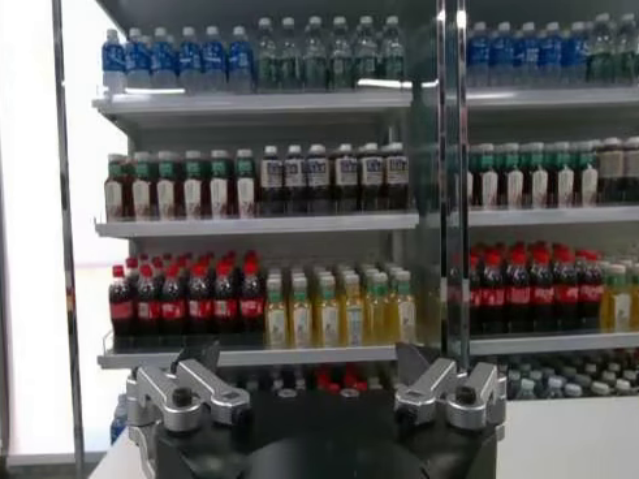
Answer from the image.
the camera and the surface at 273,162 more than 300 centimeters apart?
no
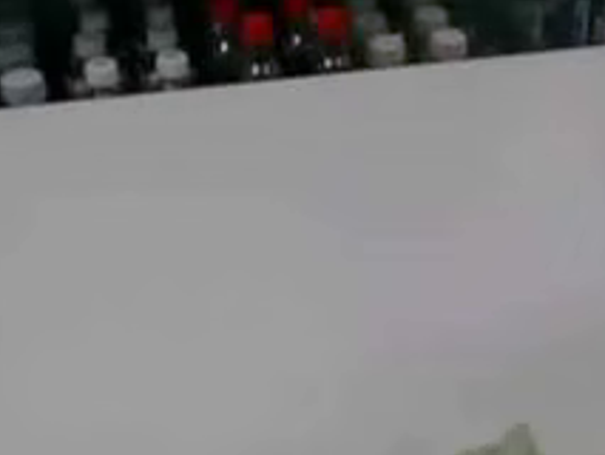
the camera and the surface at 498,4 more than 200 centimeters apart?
no
